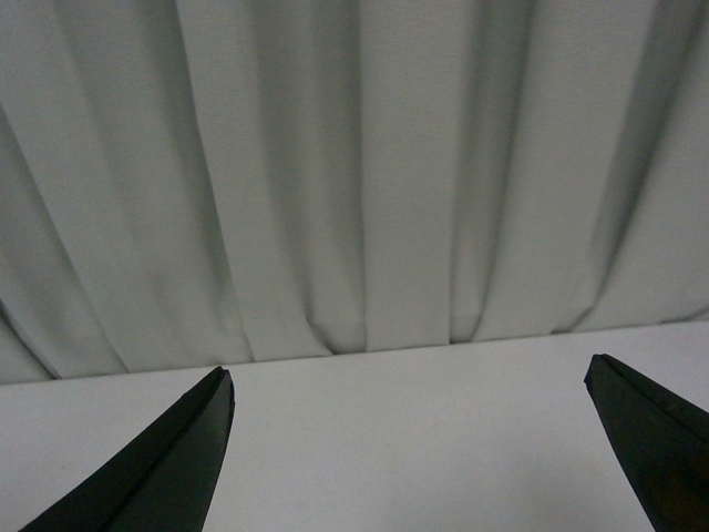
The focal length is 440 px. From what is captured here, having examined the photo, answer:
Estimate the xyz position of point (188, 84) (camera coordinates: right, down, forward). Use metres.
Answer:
(-0.123, -0.138, 0.325)

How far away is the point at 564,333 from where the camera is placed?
0.520m

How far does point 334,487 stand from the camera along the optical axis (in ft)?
1.221

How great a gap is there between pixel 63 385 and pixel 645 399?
56.1 cm

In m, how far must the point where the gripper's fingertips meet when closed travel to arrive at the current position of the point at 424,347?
0.419

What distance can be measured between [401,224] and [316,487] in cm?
23.6

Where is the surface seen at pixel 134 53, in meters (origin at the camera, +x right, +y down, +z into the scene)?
(-0.152, -0.150, 0.302)

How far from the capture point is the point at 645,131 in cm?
36.9

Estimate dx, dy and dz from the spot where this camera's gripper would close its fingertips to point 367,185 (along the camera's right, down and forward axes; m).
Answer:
(0.002, -0.093, 0.261)

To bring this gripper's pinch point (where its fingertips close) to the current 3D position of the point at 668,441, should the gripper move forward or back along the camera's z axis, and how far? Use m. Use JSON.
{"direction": "back", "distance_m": 0.023}

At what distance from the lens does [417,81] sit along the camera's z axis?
1.030ft

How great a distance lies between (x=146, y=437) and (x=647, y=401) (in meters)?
0.090

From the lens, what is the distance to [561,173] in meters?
0.367

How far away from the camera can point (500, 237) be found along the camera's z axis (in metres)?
0.414

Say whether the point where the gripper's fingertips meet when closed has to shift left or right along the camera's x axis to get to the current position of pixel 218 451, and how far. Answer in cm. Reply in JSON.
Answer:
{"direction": "left", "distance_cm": 3.6}

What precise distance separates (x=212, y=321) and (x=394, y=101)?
0.926 ft

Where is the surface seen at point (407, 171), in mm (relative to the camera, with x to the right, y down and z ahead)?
(42, -80, 353)

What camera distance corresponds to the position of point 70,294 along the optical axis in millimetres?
423

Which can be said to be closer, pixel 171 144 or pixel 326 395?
pixel 171 144

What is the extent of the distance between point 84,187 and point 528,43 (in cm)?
35.2

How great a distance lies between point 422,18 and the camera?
29.3 centimetres

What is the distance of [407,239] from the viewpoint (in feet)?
1.291

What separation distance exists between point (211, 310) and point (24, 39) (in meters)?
0.258

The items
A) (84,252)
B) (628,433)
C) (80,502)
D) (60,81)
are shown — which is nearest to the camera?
(80,502)

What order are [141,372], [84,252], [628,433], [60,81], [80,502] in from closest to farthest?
[80,502] → [628,433] → [60,81] → [84,252] → [141,372]

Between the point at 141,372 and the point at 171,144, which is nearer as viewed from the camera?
the point at 171,144
